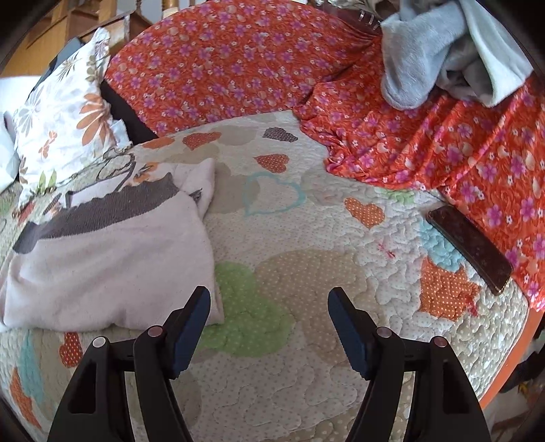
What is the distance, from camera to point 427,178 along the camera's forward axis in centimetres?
26.6

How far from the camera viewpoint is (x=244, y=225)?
0.240 metres

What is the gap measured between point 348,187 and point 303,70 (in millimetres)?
404

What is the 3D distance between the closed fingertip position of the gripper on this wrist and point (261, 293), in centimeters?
5.2

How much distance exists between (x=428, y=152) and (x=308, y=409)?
1.245 feet

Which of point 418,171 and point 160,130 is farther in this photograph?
point 160,130

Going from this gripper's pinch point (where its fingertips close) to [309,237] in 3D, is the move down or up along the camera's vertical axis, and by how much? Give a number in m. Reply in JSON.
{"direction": "up", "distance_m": 0.032}

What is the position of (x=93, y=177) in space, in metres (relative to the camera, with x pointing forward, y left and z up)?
(0.328, 0.387, 0.125)

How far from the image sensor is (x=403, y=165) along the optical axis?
0.954ft

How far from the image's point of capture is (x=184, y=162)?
329mm

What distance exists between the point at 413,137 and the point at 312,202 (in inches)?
9.09

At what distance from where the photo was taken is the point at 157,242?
0.182 m

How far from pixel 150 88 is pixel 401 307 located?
0.660 m

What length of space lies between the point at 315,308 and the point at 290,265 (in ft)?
0.168

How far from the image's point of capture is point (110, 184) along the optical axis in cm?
28.7

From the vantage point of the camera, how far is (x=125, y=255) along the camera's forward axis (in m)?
0.169

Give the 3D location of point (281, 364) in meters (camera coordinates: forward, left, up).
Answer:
(0.133, -0.009, -0.096)

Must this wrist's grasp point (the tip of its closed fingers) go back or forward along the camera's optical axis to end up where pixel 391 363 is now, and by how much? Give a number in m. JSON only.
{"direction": "back", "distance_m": 0.077}

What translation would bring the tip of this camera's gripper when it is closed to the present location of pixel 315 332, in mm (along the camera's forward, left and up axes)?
(21, -36, -42)

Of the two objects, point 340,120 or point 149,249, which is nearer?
point 149,249

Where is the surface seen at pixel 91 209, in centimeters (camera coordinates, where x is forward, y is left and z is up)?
(22.3, 26.0, 3.6)

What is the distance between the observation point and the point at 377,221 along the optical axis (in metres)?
0.241

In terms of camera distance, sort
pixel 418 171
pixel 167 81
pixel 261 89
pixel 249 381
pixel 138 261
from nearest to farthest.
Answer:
pixel 249 381
pixel 138 261
pixel 418 171
pixel 167 81
pixel 261 89

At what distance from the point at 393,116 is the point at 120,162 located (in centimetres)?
59.2

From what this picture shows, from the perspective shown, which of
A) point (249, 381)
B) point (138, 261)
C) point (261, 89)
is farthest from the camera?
point (261, 89)

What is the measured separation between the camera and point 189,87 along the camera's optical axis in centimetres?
41.8

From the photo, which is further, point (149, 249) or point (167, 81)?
point (167, 81)
